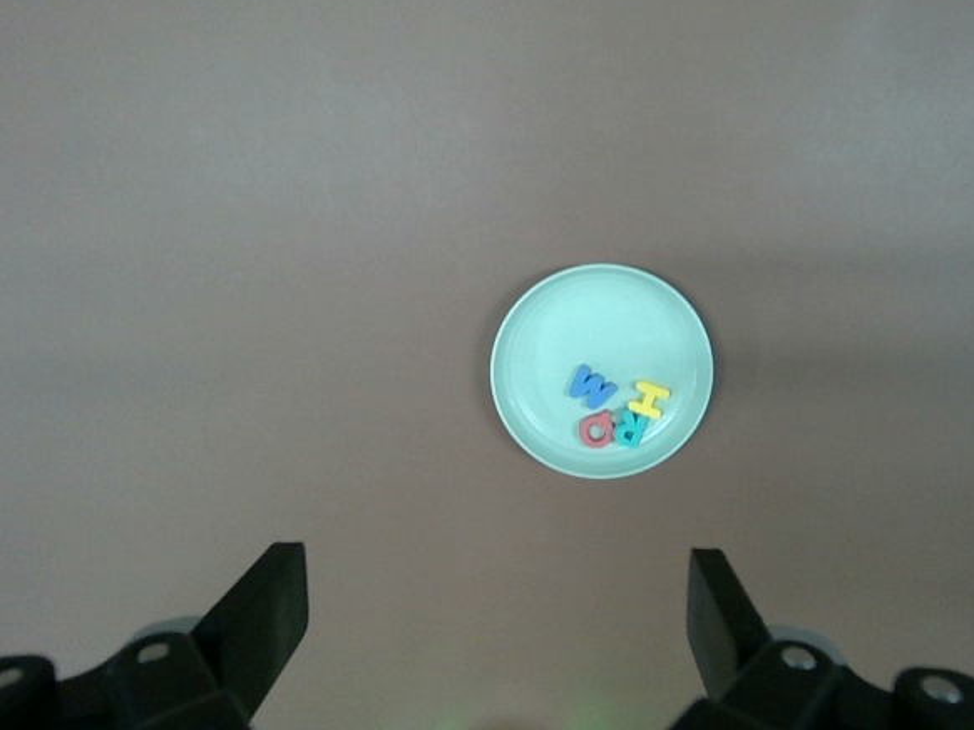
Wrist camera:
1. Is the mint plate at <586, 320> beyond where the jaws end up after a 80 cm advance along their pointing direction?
no
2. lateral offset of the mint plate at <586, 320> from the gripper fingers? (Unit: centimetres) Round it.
right: 5 cm
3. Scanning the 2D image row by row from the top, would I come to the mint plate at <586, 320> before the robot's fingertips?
yes
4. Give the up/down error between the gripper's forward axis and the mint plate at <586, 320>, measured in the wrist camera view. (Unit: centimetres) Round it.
up: 4 cm
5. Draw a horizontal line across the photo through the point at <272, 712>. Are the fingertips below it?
no
